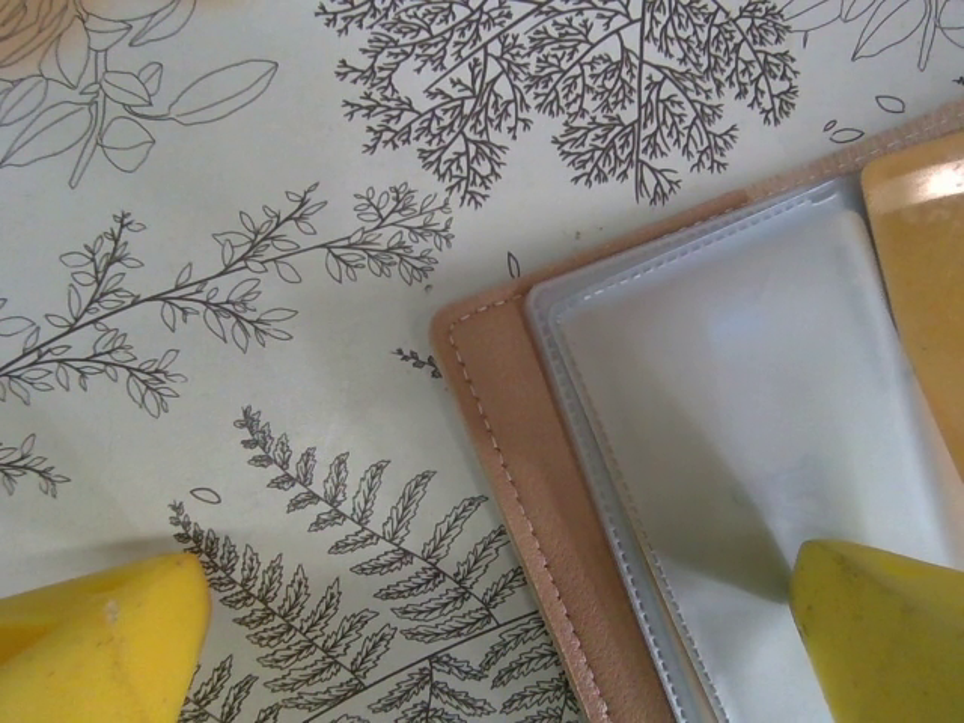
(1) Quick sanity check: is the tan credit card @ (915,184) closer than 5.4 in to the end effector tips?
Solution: yes
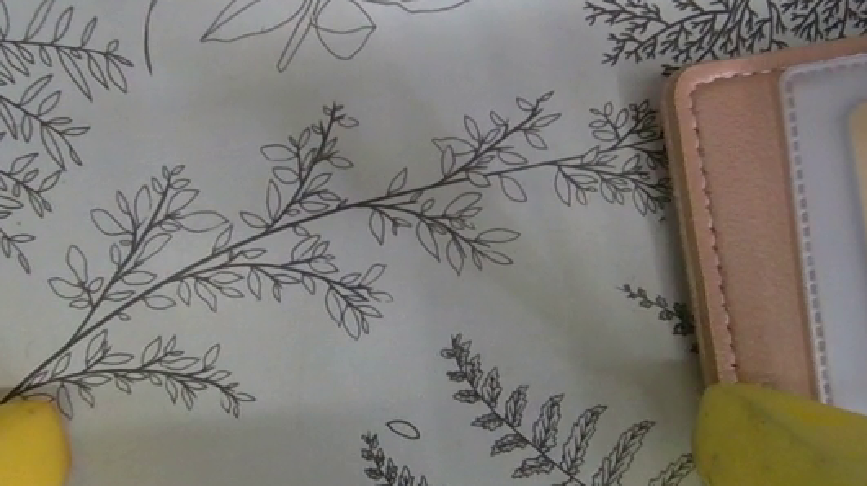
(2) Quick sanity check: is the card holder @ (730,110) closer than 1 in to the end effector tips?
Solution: no
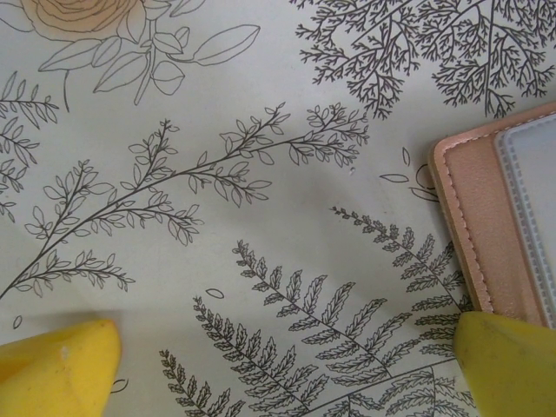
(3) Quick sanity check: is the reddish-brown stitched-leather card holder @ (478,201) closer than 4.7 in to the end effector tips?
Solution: yes
